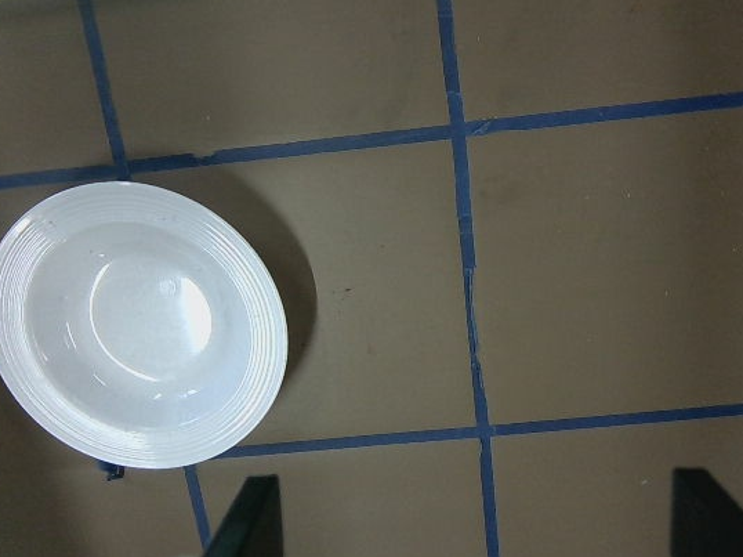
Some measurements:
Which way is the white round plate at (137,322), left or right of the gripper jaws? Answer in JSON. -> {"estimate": "left"}
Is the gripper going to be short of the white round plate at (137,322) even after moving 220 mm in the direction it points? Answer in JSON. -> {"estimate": true}
